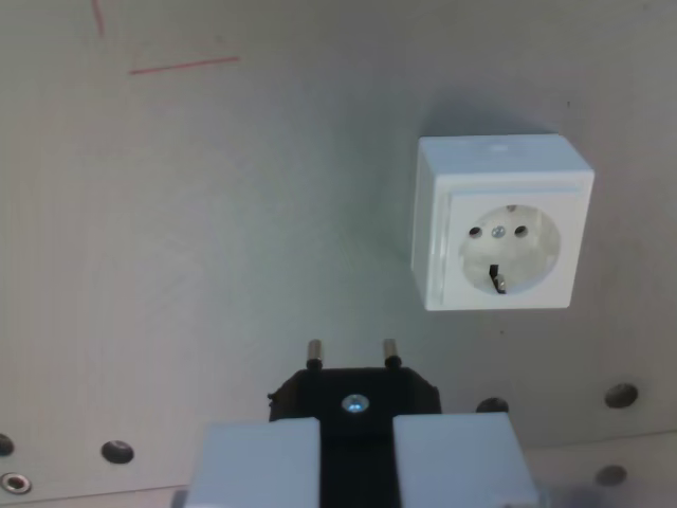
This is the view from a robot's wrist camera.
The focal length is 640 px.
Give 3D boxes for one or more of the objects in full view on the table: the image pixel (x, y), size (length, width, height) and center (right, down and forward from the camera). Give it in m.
- white power socket: [499, 220], [0.062, 0.061, 0.052], [0.065, -0.016, 0.275] m

